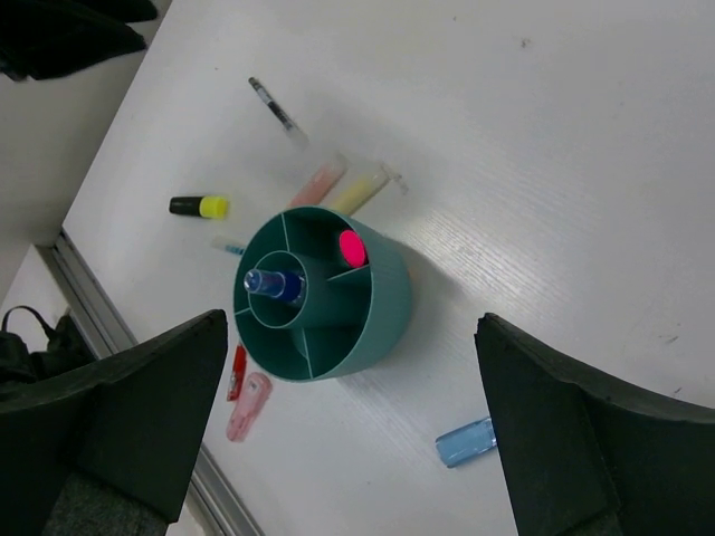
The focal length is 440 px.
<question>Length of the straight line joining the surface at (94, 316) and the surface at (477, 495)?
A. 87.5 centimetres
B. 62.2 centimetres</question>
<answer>B</answer>
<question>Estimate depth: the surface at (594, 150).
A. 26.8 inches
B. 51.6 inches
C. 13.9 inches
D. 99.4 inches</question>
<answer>C</answer>
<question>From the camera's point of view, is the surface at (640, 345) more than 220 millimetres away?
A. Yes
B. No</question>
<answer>A</answer>
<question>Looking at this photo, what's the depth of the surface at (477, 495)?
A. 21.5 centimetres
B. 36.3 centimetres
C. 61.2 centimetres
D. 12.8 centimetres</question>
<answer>B</answer>
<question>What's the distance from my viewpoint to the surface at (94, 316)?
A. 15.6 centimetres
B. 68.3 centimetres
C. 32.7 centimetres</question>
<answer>B</answer>
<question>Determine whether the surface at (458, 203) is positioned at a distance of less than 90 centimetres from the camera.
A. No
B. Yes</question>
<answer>B</answer>
